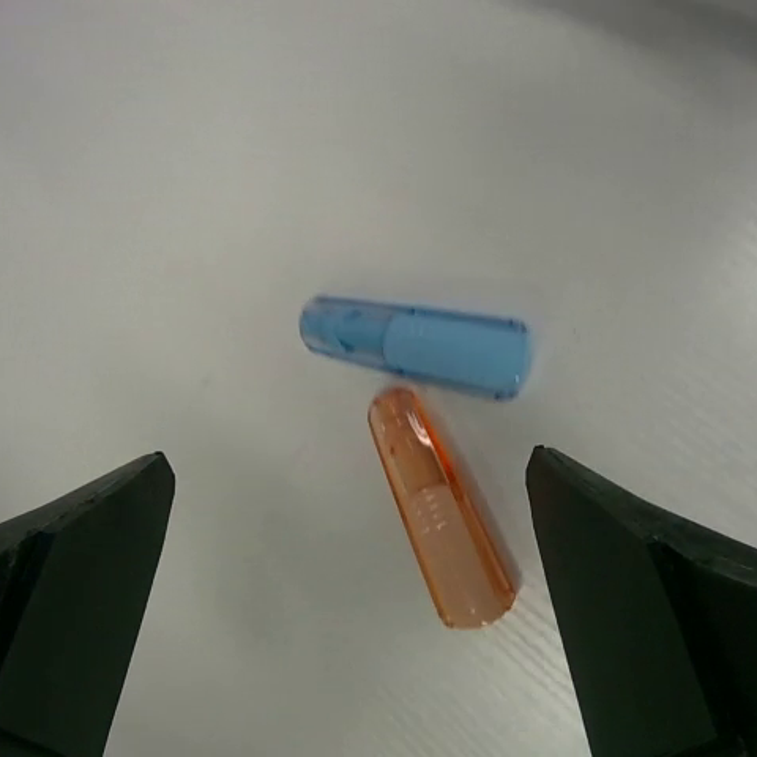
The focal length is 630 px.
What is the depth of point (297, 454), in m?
0.247
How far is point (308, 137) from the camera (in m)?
0.241
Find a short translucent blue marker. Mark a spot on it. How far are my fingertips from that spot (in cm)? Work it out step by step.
Where the fingertips would meet: at (348, 463), depth ≈ 14.9 cm
Short translucent blue marker: at (470, 354), depth ≈ 20.3 cm
Forward = object depth - fingertip depth = 20.3 - 14.9 = 5.4 cm
Right of the fingertips ≈ 3.8 cm
Down from the fingertips ≈ -2.9 cm
Straight-line distance = √(forward² + right² + down²) = √(5.4² + 3.8² + (-2.9)²) = 7.2 cm
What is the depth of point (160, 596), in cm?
27.9
